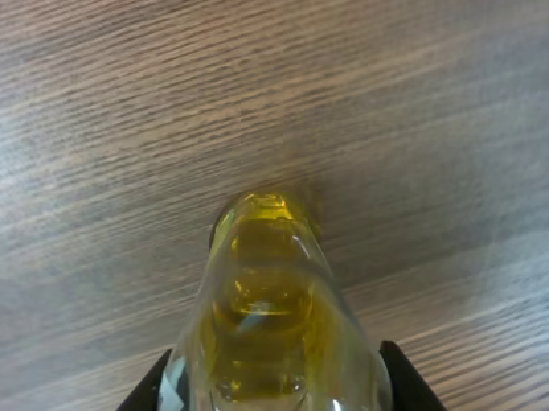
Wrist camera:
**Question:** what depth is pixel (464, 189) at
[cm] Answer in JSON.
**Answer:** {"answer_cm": 19.4}

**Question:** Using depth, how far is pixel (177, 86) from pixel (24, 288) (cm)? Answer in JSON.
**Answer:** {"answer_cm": 11.1}

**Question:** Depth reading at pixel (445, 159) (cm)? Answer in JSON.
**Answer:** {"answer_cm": 19.0}

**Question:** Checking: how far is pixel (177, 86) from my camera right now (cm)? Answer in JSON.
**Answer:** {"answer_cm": 17.7}

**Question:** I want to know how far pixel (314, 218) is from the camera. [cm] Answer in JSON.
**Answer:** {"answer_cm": 19.2}

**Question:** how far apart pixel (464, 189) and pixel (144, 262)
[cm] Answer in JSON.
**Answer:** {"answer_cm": 14.8}

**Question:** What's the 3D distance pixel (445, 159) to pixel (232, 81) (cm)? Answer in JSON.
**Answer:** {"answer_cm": 9.9}

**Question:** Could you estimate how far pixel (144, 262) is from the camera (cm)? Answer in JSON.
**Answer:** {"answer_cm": 19.0}

